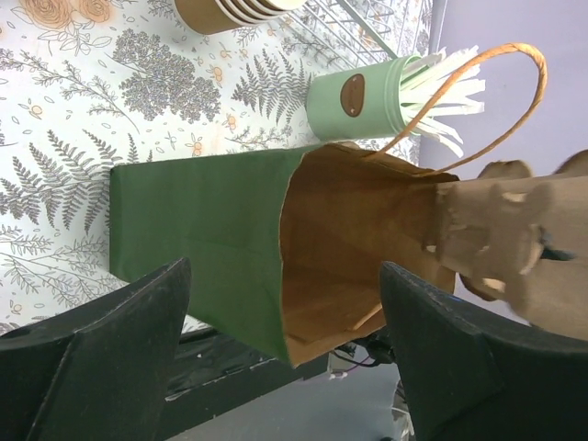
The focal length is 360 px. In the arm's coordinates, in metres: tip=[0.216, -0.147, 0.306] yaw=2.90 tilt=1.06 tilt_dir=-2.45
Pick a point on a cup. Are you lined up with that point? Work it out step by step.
Cup: pixel (352, 105)
Going straight down, the gripper lands at: (71, 221)
Error right in the picture ≈ 0.324 m
Error up in the picture ≈ 0.147 m
Picture right, in the arm's axes = (cos(yaw), sin(yaw)) = (cos(2.90), sin(2.90)) = (-0.971, 0.239)
Picture up, in the arm's axes = (-sin(yaw), cos(yaw)) = (-0.239, -0.971)
Move = error right * picture right + error up * picture up = 0.324 * (-0.971, 0.239) + 0.147 * (-0.239, -0.971) = (-0.350, -0.065) m
New position = tip + move = (0.216, -0.147) + (-0.350, -0.065) = (-0.134, -0.212) m
Length of the move = sqrt((-0.350)^2 + (-0.065)^2) = 0.356 m
Lined up (within 0.02 m)? 0.356 >= 0.02, so no
